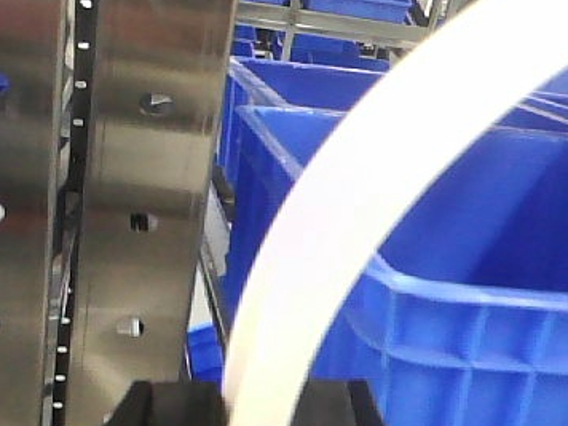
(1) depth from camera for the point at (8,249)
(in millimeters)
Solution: Around 296 millimeters.
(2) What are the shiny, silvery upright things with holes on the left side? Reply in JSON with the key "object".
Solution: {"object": "metal rack posts"}
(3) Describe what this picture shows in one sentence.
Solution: A blurry white curved strip crosses the view in front of blue plastic bins and metal uprights with holes, with dark gripper tips at the bottom edge.
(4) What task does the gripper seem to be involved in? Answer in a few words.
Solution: Probably handling items at storage containers
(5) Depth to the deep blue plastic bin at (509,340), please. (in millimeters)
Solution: Around 309 millimeters.
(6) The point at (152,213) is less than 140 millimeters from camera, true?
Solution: No.
